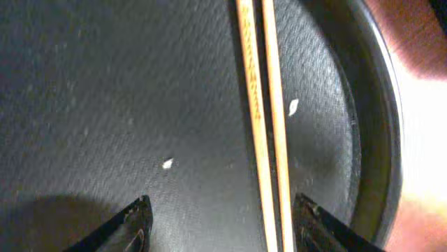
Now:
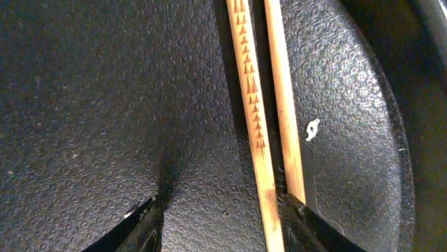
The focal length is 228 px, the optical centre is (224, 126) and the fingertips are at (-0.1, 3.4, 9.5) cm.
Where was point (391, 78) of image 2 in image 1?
[347, 74]
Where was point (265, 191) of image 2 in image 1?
[260, 150]
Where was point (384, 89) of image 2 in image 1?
[343, 81]
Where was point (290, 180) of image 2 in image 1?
[277, 145]
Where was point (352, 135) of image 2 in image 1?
[320, 111]
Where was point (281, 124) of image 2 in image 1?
[272, 105]
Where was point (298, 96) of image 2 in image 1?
[284, 85]
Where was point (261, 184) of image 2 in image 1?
[257, 145]
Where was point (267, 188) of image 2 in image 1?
[261, 148]
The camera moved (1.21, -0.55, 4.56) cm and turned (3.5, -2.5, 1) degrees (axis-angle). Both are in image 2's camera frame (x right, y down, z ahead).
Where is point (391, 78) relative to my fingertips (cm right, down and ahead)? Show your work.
Same point in image 1: (347, 74)
Lens distortion: small
With the camera's turn undone = (347, 74) rotated by (-3.5, 2.5, -1) degrees = (358, 85)
Disparity in x = 358 - 391 = -33 px
Pixels from centre = 358 - 224 = 134 px
Depth = (focal length * move right - pixels from centre * move ahead) / disparity = (228 * 1.21 - 134 * 4.56) / (-33) = (275.88 - 611.04) / (-33) = -335.16 / (-33) = 10.2 cm
Right of the camera = (x - centre x) * depth / focal length = (391 - 224) * 10.2 / 228 = 7.5 cm
Down from the camera = (y - centre y) * depth / focal length = (78 - 126) * 10.2 / 228 = -2.1 cm
From the fingertips = (right, down, depth) - fingertips = (7.5, -2.1, 10.2) - (-0.1, 3.4, 9.5) = (7.6, -5.5, 0.7) cm
Between the fingers? no
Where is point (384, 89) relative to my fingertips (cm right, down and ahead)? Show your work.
Same point in image 1: (343, 81)
Lens distortion: small
With the camera's turn undone = (343, 81) rotated by (-3.5, 2.5, -1) degrees = (354, 92)
Disparity in x = 354 - 384 = -30 px
Pixels from centre = 354 - 224 = 130 px
Depth = (focal length * move right - pixels from centre * move ahead) / disparity = (228 * 1.21 - 130 * 4.56) / (-30) = (275.88 - 592.8) / (-30) = -316.92 / (-30) = 10.6 cm
Right of the camera: about 7.6 cm
Down from the camera: about -1.7 cm
From the fingertips = (right, down, depth) - fingertips = (7.6, -1.7, 10.6) - (-0.1, 3.4, 9.5) = (7.7, -5.1, 1.1) cm
Between the fingers? no
